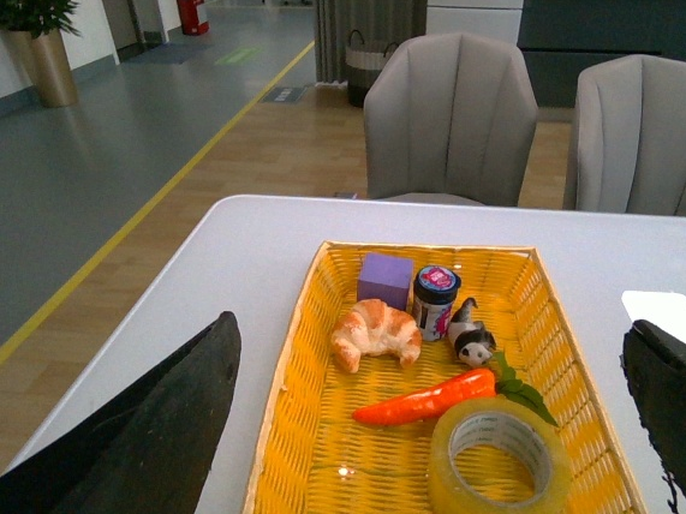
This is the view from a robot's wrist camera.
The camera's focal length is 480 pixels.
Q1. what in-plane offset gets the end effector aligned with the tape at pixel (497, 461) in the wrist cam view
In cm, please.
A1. right: 9.4 and down: 32.5

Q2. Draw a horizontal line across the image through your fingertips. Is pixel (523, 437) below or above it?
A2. below

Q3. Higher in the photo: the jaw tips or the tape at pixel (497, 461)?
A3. the jaw tips

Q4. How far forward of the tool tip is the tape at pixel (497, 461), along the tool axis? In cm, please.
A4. 19.1

